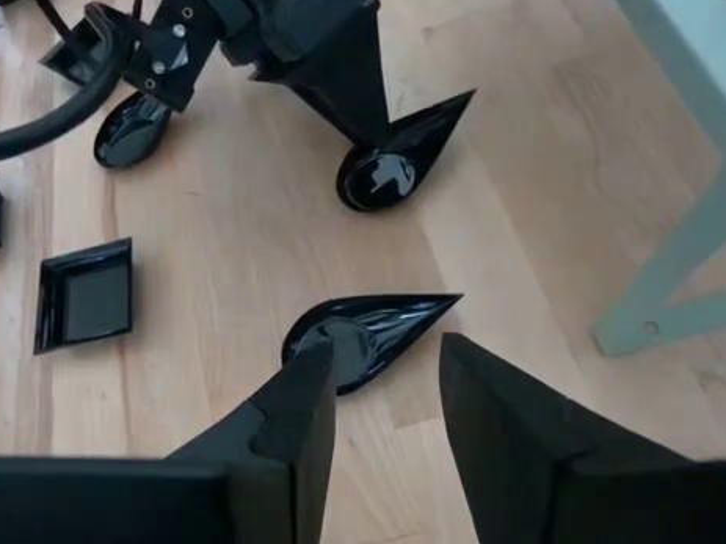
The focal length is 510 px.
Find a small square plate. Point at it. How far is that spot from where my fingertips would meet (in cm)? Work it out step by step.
Where the fingertips would meet: at (383, 353), depth ~ 10.9 cm
Small square plate: at (87, 278), depth ~ 31.3 cm
Forward = object depth - fingertip depth = 31.3 - 10.9 = 20.4 cm
Right of the fingertips ~ -16.4 cm
Down from the fingertips ~ -1.2 cm
Total distance = sqrt(forward**2 + right**2 + down**2) = sqrt(20.4**2 + (-16.4)**2 + (-1.2)**2) = 26.2 cm
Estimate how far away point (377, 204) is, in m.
0.293
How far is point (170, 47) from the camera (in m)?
0.234
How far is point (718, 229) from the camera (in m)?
0.138
